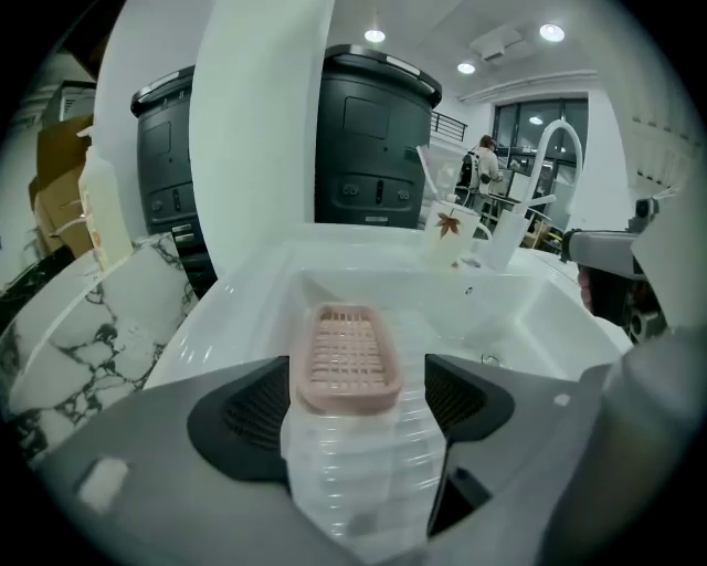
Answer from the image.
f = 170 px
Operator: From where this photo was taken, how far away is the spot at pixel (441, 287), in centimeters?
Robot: 25.2 centimeters.
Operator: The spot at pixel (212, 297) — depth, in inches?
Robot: 4.6 inches from the camera.
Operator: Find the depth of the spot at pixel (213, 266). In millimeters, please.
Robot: 287 millimeters.
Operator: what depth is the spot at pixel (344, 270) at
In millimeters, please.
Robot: Approximately 220 millimeters.
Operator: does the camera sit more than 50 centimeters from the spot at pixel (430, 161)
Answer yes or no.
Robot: no
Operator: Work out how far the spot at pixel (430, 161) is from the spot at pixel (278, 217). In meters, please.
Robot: Approximately 0.259 meters.
